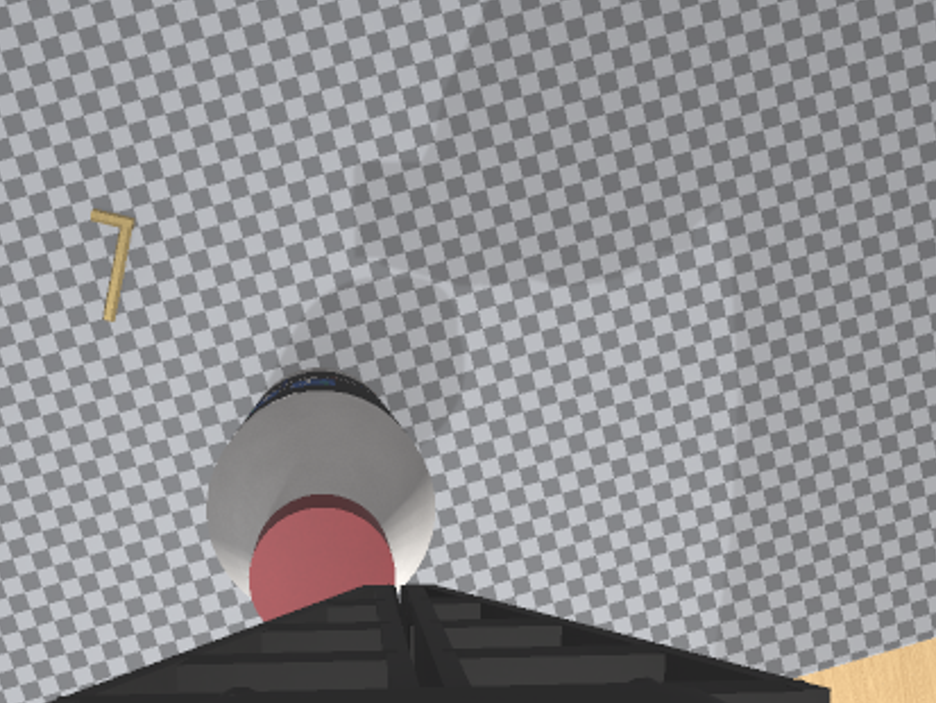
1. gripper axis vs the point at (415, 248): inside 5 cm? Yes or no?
No.
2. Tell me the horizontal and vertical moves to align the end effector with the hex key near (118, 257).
10.1 cm left; 6.7 cm up.
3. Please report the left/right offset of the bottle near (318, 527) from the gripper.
1.3 cm left.
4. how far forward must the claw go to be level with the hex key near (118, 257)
23.3 cm.
